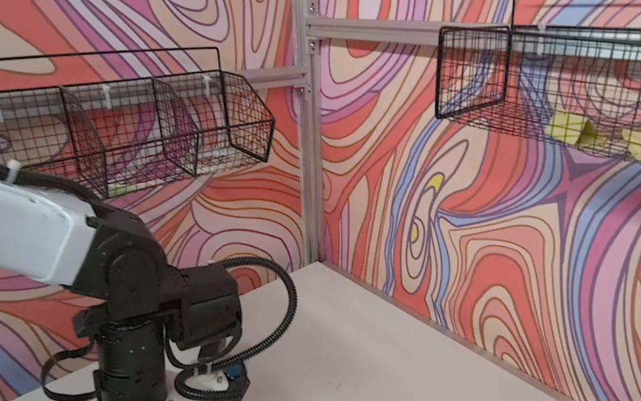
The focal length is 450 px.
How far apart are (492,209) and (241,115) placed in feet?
1.496

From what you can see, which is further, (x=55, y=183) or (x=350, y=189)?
(x=350, y=189)

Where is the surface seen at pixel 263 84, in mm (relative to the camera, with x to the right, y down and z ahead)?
(-98, -195, 845)

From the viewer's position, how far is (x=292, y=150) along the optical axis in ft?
3.071

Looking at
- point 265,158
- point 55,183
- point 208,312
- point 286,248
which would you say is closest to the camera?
point 55,183

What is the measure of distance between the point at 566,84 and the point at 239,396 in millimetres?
528

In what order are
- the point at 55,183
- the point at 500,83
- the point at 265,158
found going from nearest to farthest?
the point at 55,183 → the point at 500,83 → the point at 265,158

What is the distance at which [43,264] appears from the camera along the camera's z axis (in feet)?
1.166

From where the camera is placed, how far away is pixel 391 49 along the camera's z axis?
2.489 ft

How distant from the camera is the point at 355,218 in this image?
92.2 centimetres

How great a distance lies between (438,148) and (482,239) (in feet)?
0.514

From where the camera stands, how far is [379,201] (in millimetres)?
859

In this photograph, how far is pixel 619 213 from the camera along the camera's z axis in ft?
1.772

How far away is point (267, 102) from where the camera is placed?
0.875 metres

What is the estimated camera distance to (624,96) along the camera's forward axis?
49.7 cm

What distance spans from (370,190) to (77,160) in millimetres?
479

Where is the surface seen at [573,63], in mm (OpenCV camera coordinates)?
(314, -158, 535)

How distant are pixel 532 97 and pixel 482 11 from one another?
0.433 ft

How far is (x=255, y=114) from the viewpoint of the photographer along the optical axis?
83.9 cm

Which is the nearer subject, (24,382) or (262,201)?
(24,382)

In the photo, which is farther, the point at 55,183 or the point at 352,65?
the point at 352,65

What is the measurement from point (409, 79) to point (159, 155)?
1.381ft

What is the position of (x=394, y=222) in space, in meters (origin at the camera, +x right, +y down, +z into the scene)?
(0.143, 0.040, 0.843)
